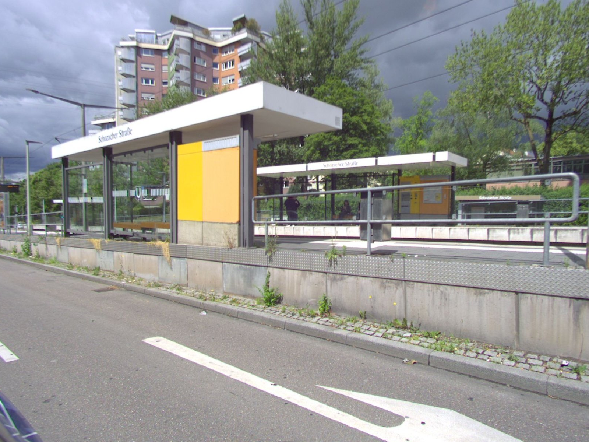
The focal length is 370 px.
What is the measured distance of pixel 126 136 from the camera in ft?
29.7

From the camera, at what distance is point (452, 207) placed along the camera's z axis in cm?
1487

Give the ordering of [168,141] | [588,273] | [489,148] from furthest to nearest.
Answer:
[489,148], [168,141], [588,273]

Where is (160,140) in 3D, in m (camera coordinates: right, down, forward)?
(-3.32, -1.94, 9.06)

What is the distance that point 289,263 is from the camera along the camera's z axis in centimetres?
572

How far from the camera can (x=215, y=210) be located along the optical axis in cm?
697

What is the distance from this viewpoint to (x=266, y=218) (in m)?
6.17

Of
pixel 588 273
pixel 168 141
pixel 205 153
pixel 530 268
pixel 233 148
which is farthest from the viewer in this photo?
pixel 168 141

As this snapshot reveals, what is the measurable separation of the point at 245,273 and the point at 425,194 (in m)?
11.0

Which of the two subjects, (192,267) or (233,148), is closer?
(233,148)

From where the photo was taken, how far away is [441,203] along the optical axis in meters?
14.9

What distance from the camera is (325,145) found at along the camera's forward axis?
3488cm

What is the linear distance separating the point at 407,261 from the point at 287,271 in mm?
1969

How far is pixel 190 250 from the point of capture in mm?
7500

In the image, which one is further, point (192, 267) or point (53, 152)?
point (53, 152)

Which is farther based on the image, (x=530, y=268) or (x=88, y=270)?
(x=88, y=270)

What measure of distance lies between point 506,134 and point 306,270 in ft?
107

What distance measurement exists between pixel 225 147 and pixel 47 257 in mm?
11079

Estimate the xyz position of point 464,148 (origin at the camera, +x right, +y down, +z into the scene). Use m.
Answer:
(15.93, -6.66, 34.70)

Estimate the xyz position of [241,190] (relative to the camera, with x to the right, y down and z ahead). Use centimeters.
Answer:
(-95, -53, 656)

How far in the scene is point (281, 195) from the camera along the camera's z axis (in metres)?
5.90

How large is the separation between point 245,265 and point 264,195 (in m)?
1.24

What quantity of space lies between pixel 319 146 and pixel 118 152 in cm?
2608
